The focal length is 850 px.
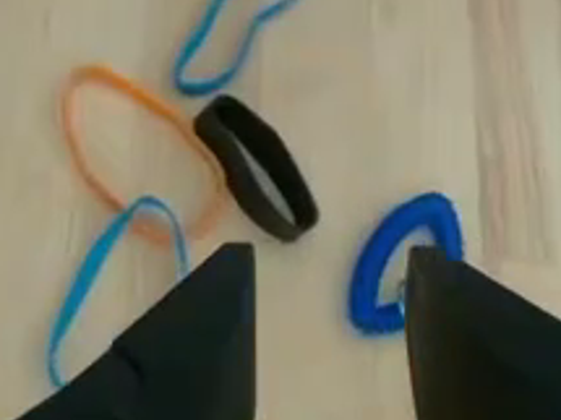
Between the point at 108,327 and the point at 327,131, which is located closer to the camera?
the point at 108,327

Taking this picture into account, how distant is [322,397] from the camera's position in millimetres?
303

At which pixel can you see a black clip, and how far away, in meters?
(257, 168), 0.305 meters

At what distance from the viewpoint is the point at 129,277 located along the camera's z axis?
29.1 centimetres

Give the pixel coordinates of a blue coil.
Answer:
(397,262)

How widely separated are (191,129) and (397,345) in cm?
11.0

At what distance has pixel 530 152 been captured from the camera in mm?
357

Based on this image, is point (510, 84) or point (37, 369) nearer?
point (37, 369)

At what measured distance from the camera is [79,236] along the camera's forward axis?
0.947ft

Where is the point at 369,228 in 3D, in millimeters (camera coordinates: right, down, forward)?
(33, 6, 324)

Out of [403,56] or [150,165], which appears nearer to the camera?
[150,165]

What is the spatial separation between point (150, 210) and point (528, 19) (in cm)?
19.3

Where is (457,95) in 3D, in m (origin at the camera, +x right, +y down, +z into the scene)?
(0.073, -0.048, 0.352)

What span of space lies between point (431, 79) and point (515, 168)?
0.050 m

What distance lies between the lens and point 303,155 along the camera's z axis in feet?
1.058

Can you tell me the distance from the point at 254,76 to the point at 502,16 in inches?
4.80

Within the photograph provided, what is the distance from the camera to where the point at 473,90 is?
0.355 meters

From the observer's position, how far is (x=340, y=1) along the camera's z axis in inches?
13.54

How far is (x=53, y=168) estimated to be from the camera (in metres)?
0.290
